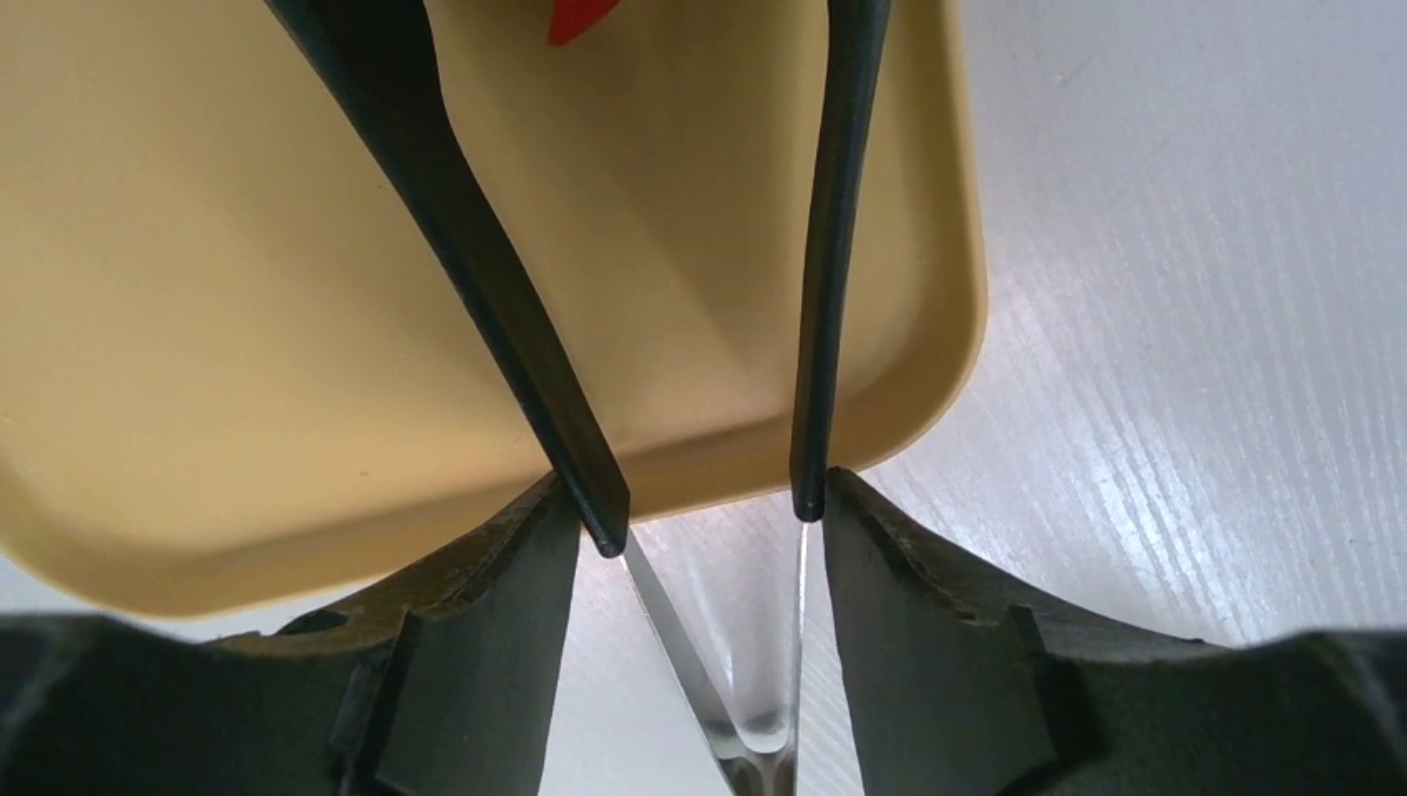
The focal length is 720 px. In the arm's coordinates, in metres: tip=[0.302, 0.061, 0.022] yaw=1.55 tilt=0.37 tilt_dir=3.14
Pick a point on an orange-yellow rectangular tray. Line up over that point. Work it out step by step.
Orange-yellow rectangular tray: pixel (266, 435)
Going straight down, the gripper lands at: (702, 445)
Offset right in the picture: about -0.099 m
Offset up in the picture: about 0.001 m
Picture right, in the arm's axes = (cos(yaw), sin(yaw)) = (cos(1.55), sin(1.55)) = (0.021, 1.000)
Picture up, in the arm's axes = (-sin(yaw), cos(yaw)) = (-1.000, 0.021)
Move = offset right * picture right + offset up * picture up = -0.099 * (0.021, 1.000) + 0.001 * (-1.000, 0.021) = (-0.003, -0.099) m
Goal = tip + move = (0.302, 0.061) + (-0.003, -0.099) = (0.299, -0.038) m
Distance to move = sqrt((-0.003)^2 + (-0.099)^2) = 0.099 m
Lined up before moving (within 0.02 m)? 0.099 >= 0.02, so no
